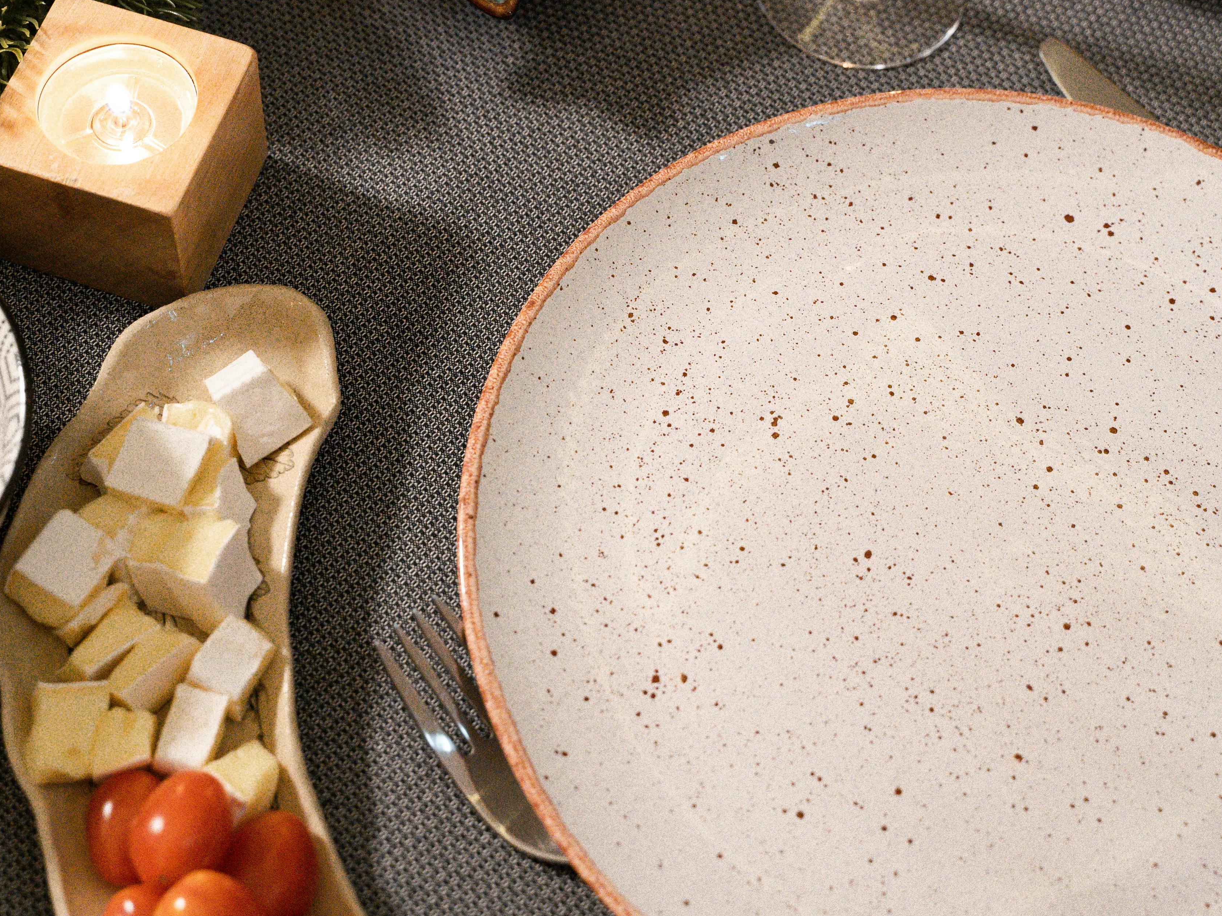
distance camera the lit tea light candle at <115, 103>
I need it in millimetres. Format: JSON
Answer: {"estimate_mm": 578}
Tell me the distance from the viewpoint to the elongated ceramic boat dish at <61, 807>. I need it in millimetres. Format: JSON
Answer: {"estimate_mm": 500}
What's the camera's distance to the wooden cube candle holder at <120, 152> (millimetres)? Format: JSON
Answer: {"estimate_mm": 568}
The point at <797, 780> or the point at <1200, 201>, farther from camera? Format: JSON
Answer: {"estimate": "point at <1200, 201>"}
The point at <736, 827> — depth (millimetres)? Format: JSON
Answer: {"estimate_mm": 491}
